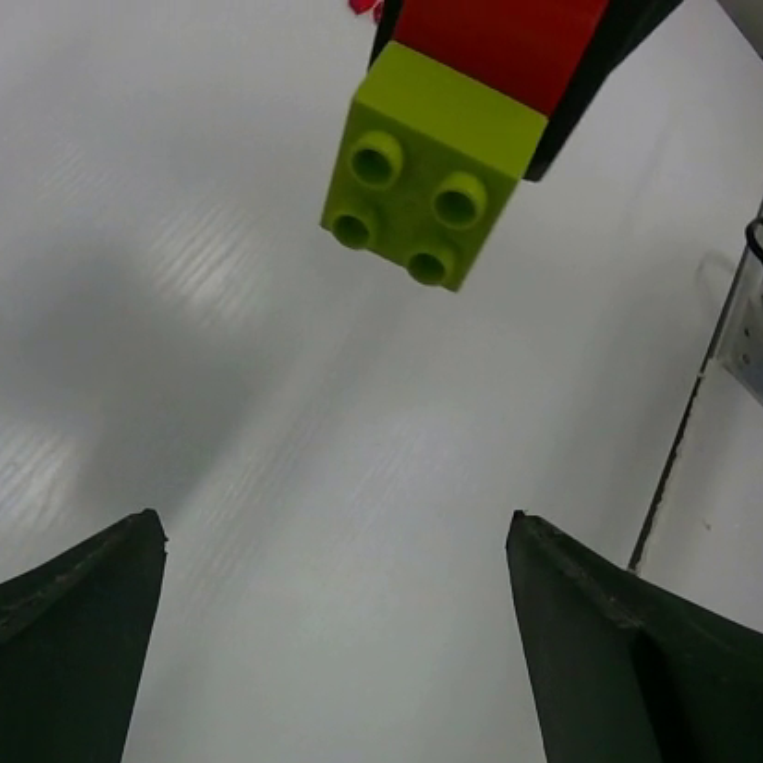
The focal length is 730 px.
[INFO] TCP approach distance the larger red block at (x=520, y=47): 0.052 metres.
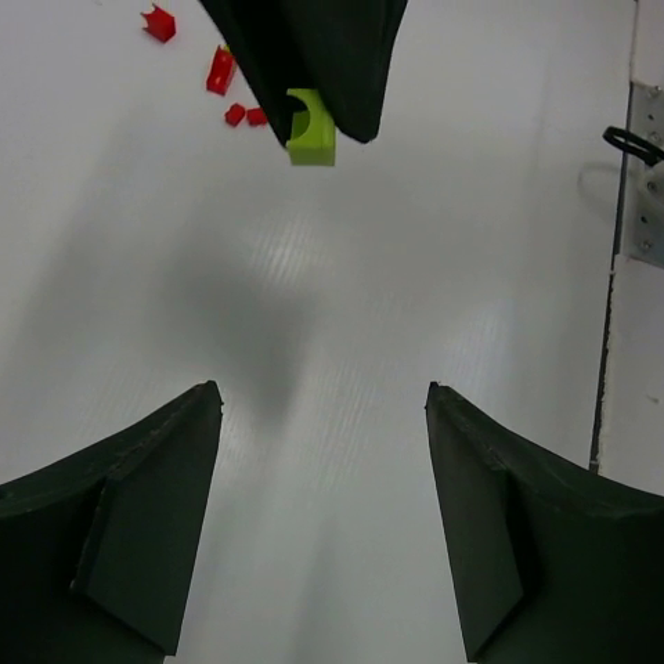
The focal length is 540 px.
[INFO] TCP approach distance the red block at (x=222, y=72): 0.362 metres.
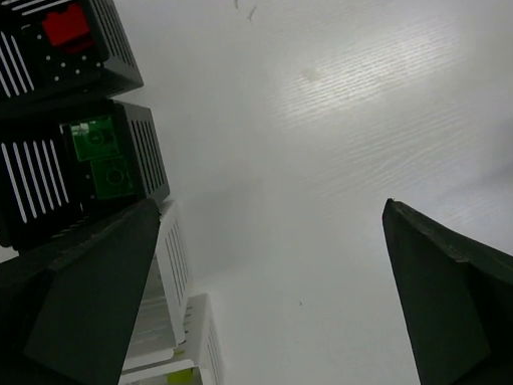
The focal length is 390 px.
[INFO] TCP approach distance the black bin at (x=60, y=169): 0.109 metres.
